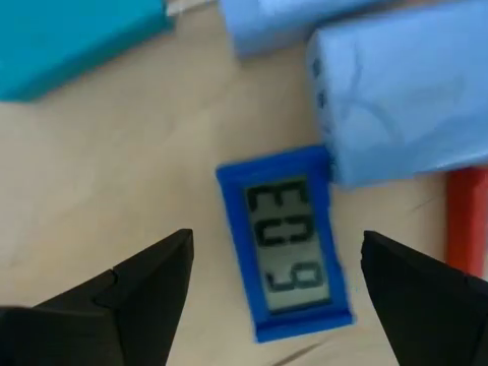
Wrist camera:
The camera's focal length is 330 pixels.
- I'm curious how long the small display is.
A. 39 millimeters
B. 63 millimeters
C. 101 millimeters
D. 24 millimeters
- B. 63 millimeters
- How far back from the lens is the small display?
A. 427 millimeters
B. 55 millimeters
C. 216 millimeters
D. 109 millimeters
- D. 109 millimeters
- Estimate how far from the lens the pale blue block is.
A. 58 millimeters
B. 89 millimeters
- B. 89 millimeters
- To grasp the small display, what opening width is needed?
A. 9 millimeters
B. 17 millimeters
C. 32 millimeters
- C. 32 millimeters
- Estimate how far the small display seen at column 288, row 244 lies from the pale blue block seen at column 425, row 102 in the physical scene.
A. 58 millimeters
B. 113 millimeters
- A. 58 millimeters
